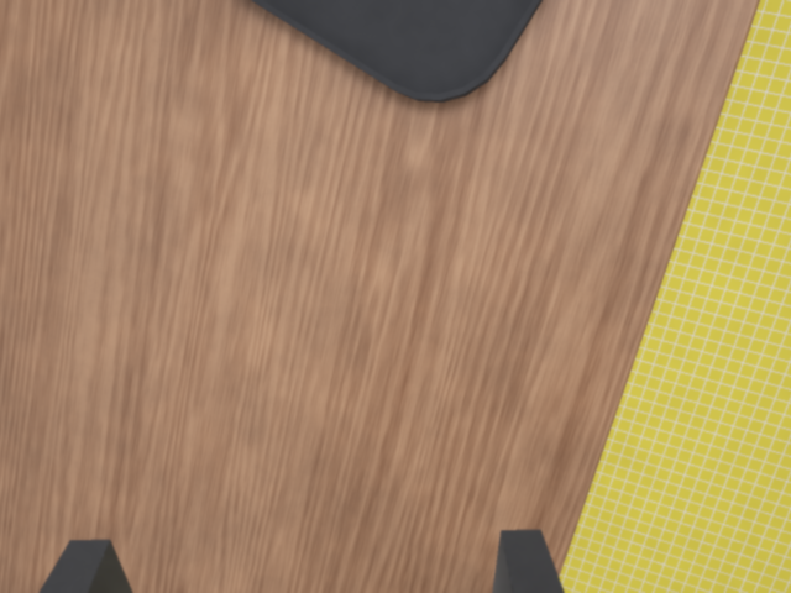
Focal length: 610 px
- Need to know: does aligning with the surface at (x=119, y=0) require a leftward move of the jaws? Write 1 for yes and 0 for no.
- 1
- In this picture, the surface at (x=491, y=470) is left of the gripper or right?
- Right
- Along the approach axis only, how far from the fingertips to the surface at (x=119, y=0)?
- 0.362 meters
- How far in front of the tool tip does the surface at (x=261, y=274) sit along the approach axis, ignoring sideways offset?
- 0.275 meters
